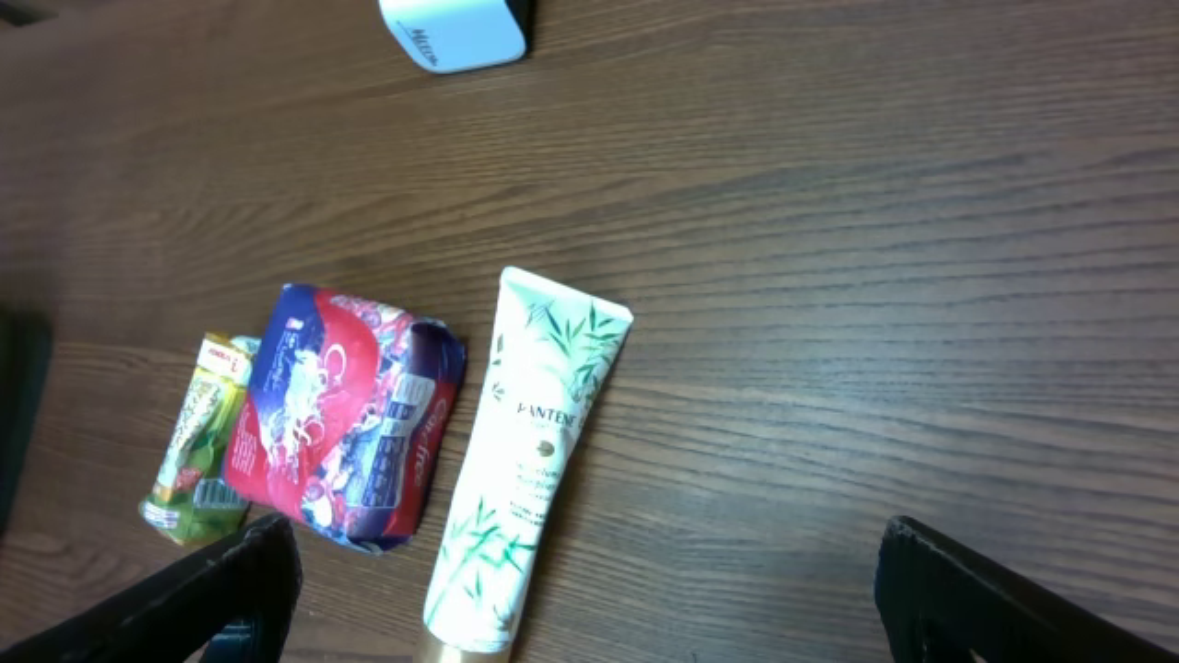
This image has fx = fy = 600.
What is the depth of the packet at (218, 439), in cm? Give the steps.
Physical span ≈ 13.9 cm
Edges: (179, 543), (257, 340)
Apparent span = √((257 − 179)² + (543 − 340)²) = 217 px
Distance from the camera = focal length × physical span / apparent span = 600 × 13.9 / 217 = 38.4 cm
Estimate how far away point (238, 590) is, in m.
0.079
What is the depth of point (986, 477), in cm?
25.7
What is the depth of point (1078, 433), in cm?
24.8
